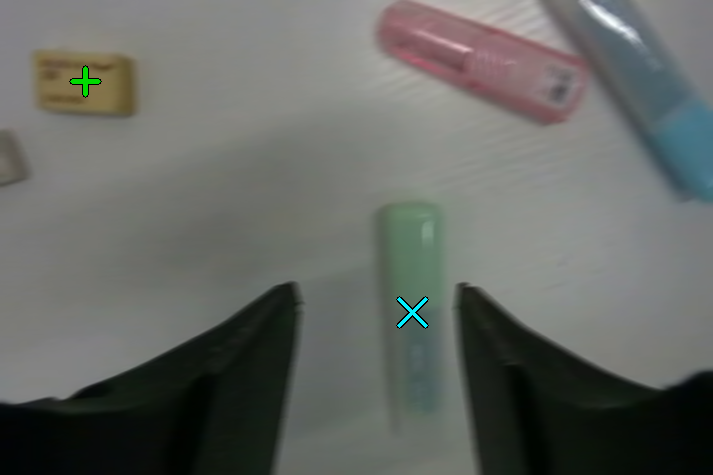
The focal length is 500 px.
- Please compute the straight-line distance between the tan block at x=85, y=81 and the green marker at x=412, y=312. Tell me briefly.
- Somewhere around 0.158 m.
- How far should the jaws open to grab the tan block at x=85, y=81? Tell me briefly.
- Roughly 0.023 m.
